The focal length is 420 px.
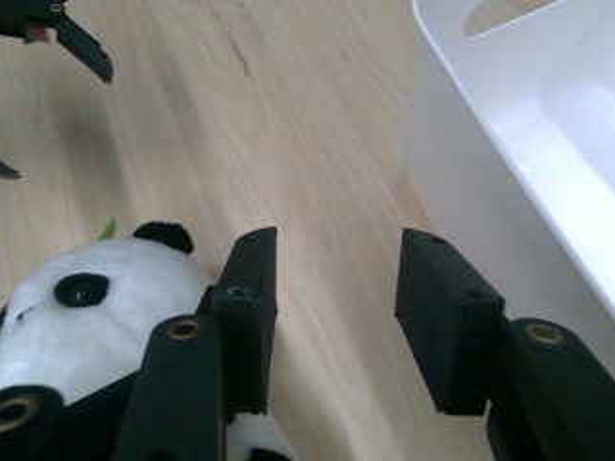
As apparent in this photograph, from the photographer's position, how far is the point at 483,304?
0.071 metres

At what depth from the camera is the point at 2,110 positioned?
1.278 feet

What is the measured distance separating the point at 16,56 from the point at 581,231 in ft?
1.724

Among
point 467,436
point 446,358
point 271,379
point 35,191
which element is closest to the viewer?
point 446,358

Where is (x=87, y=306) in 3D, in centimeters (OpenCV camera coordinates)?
(-10.6, 3.7, 19.8)

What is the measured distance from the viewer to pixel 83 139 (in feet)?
1.193

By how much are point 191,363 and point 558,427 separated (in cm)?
4.9

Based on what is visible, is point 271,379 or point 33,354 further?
point 271,379

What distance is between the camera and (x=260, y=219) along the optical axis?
12.31 inches

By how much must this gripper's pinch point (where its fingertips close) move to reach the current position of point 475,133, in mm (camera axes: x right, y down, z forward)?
(58, -46, 48)

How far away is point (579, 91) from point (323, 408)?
0.286 m

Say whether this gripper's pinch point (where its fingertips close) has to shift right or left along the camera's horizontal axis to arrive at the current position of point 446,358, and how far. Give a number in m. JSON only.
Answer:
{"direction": "right", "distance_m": 0.020}

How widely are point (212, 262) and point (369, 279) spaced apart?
0.377 feet

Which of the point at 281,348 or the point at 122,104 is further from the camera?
the point at 122,104

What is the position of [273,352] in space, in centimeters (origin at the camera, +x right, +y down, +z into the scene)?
(-2.3, 8.2, 27.8)

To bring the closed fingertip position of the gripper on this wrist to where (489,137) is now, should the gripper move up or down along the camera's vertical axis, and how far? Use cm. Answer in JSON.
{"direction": "up", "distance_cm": 4.2}

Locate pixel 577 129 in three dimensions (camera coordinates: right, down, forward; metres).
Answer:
(0.192, -0.072, 0.300)

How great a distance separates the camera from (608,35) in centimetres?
27.6

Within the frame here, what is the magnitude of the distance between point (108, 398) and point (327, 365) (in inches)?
8.79

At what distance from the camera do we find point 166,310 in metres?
0.204

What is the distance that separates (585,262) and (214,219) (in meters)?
0.255

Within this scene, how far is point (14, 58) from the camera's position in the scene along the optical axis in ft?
1.354

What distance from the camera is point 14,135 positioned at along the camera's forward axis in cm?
37.6

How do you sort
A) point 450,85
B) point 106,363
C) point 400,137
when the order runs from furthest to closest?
point 400,137, point 106,363, point 450,85

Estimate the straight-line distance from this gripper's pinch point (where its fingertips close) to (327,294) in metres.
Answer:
0.177

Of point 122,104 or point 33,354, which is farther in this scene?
point 122,104

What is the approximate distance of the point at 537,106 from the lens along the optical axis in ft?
1.011
